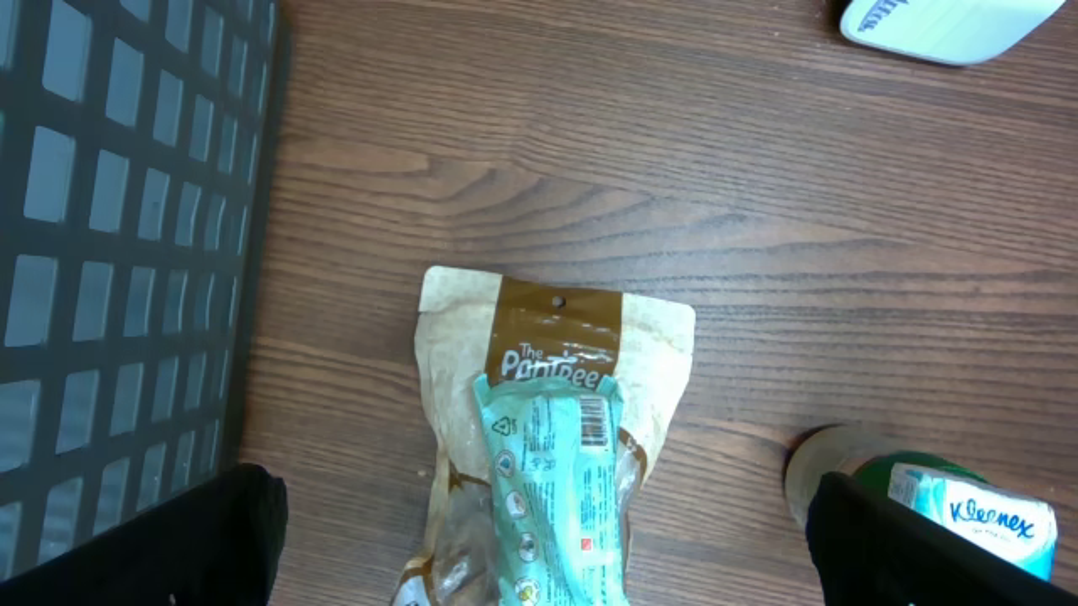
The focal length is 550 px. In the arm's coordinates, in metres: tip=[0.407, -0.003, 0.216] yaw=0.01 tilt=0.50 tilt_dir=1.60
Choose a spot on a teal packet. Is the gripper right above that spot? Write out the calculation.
Teal packet: at (551, 421)
Where the gripper would land: (541, 385)
Error right in the picture ~ 0.005 m
Error up in the picture ~ -0.016 m
Picture right, in the arm's axes = (cos(yaw), sin(yaw)) = (cos(0.01), sin(0.01)) = (1.000, 0.010)
Picture up, in the arm's axes = (-sin(yaw), cos(yaw)) = (-0.010, 1.000)
Move = error right * picture right + error up * picture up = 0.005 * (1.000, 0.010) + (-0.016) * (-0.010, 1.000) = (0.005, -0.016) m
New position = tip + move = (0.407, -0.003) + (0.005, -0.016) = (0.412, -0.019) m
Length of the move = sqrt(0.005**2 + (-0.016)**2) = 0.017 m
Lined up (within 0.02 m)? 0.017 < 0.02, so yes
